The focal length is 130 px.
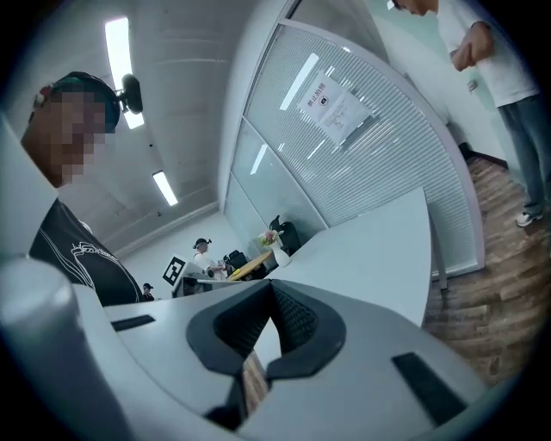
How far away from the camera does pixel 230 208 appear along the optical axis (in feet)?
11.655

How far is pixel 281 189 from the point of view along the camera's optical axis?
4.975 ft

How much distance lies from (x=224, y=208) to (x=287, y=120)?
350.9 centimetres

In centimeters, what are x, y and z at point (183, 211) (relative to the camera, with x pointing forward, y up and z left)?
(395.5, 20.5, 312.2)

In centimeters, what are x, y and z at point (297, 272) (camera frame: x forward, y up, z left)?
(72.7, -32.6, -13.6)

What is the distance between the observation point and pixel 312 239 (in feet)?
3.997

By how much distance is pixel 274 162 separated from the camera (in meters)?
1.388

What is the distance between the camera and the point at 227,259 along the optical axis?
393.9cm

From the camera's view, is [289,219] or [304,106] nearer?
[304,106]

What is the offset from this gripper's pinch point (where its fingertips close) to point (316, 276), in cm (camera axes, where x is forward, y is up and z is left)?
(44.4, -21.6, -19.9)

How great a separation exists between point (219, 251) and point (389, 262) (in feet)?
14.807

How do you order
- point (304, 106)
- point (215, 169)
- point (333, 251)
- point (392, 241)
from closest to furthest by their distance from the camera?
point (392, 241) < point (333, 251) < point (304, 106) < point (215, 169)

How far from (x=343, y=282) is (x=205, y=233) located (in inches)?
179.77

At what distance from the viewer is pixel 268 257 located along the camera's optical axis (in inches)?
83.99

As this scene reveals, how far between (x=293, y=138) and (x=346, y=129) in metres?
0.488

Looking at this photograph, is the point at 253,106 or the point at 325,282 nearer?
the point at 325,282

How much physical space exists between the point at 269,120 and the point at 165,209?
4462mm

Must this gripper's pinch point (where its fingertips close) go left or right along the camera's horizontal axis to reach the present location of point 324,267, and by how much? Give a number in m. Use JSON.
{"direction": "right", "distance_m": 0.246}

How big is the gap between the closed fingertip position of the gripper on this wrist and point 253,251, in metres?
3.776

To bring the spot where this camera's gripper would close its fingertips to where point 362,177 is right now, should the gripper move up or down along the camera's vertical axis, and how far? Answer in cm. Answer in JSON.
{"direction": "up", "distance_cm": 32.7}

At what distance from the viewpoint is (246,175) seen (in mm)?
2011

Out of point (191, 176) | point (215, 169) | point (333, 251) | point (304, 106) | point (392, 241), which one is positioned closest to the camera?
point (392, 241)

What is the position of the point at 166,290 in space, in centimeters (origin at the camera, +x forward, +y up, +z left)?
(296.9, -223.5, 328.3)

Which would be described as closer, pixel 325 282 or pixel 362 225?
pixel 325 282

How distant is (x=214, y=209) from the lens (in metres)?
4.546

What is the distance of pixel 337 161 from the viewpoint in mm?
869

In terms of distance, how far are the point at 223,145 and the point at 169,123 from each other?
1250 millimetres
